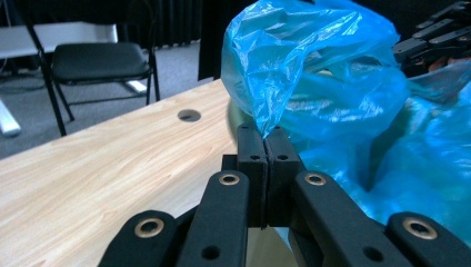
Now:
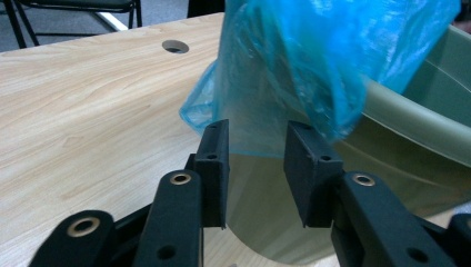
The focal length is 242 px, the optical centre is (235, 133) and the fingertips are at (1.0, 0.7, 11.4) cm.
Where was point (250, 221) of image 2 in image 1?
out of view
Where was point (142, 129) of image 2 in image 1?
[165, 199]
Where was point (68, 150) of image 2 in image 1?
[105, 225]
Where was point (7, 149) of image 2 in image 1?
[57, 229]
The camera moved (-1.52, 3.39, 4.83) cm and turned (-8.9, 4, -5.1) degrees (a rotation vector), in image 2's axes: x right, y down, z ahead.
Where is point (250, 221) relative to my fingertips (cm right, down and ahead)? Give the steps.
Same point in image 1: out of view, so can't triangulate
Depth by eye ≈ 20.4 cm
Right of the camera = (x - centre x) × depth / focal length = (250 - 235) × 20.4 / 242 = 1.3 cm
Down from the camera = (y - centre y) × depth / focal length = (221 - 133) × 20.4 / 242 = 7.4 cm
Offset = (right, down, depth) - fingertips = (1.3, 7.4, 20.4) - (1.0, 0.7, 11.4) = (0.3, 6.7, 9.0) cm
Between the fingers? no
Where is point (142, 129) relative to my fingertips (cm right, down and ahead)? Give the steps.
Same point in image 1: (165, 199)
Lens distortion: small
Corrected for the turn = (165, 199) rotated by (8.9, -4, 5.1) degrees = (145, 154)
Disparity in y = 154 - 129 = 25 px
Pixels from centre = 154 - 133 = 21 px
Depth = (focal length × move down - pixels from centre × move ahead) / disparity = (242 × 3.39 - 21 × 4.83) / 25 = (820.38 - 101.43) / 25 = 718.95 / 25 = 28.8 cm
Right of the camera = (x - centre x) × depth / focal length = (142 - 235) × 28.8 / 242 = -11.1 cm
Down from the camera = (y - centre y) × depth / focal length = (129 - 133) × 28.8 / 242 = -0.5 cm
Offset = (right, down, depth) - fingertips = (-11.1, -0.5, 28.8) - (1.0, 0.7, 11.4) = (-12.1, -1.2, 17.4) cm
Between the fingers? no
